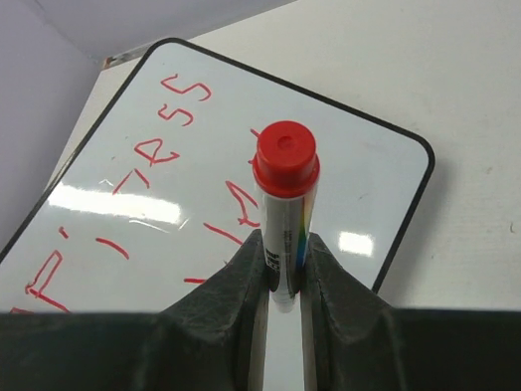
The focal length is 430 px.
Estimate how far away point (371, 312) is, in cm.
7.8
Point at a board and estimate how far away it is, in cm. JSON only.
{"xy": [142, 218], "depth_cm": 36.7}
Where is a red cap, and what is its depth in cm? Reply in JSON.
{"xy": [285, 163], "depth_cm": 6.5}
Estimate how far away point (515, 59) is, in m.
0.410
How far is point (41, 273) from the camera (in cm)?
35.0
